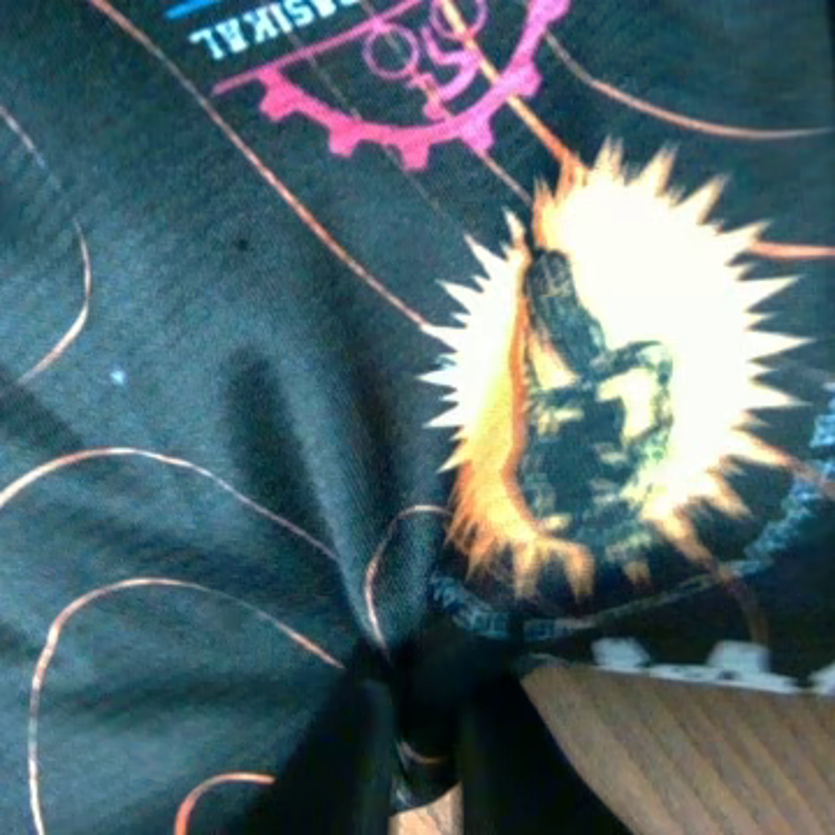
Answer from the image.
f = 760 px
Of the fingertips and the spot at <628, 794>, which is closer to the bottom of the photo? the spot at <628, 794>
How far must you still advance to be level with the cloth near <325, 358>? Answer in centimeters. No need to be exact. 2 cm
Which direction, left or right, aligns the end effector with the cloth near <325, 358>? left
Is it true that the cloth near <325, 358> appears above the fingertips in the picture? yes
